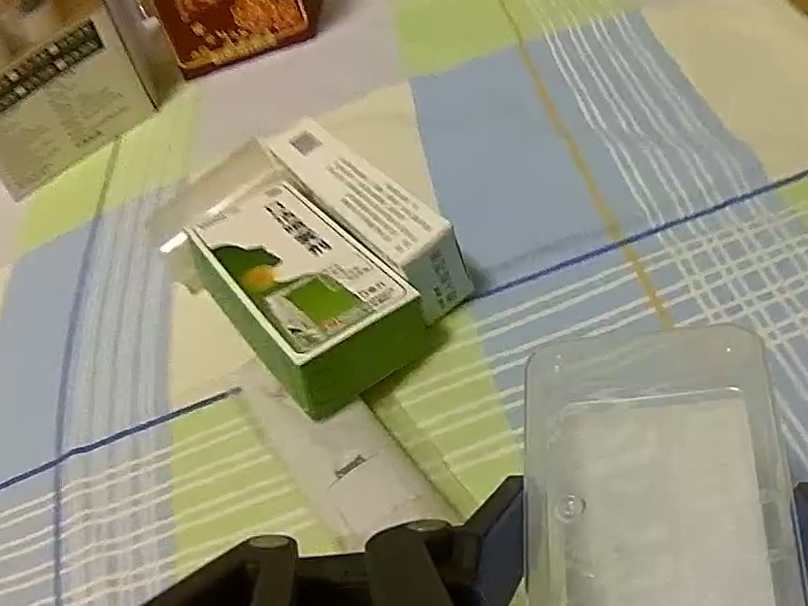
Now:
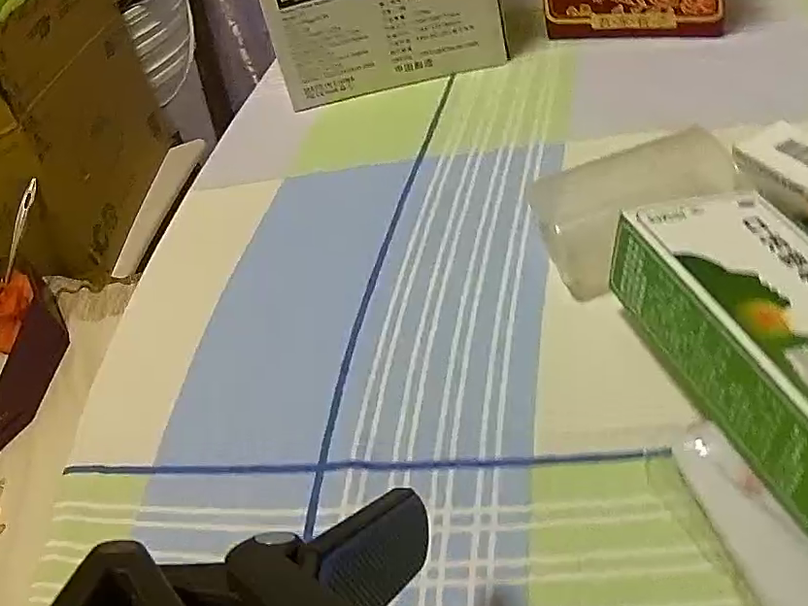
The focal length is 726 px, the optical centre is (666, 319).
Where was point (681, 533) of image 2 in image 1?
[253, 438]
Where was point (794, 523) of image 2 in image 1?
[303, 412]
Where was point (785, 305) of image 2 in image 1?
[276, 263]
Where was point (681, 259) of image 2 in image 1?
[214, 251]
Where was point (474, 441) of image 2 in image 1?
[139, 413]
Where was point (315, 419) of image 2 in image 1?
[51, 430]
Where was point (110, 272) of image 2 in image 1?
out of view
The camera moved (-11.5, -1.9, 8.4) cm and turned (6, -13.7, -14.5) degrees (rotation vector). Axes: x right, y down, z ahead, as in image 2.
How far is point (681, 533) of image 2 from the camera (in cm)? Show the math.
Same point in image 1: (253, 438)
Lens distortion: too large to triangulate
Depth ≈ 19.5 cm
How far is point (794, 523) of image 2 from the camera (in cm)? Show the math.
Same point in image 1: (303, 412)
Lens distortion: too large to triangulate
Depth ≈ 18.2 cm
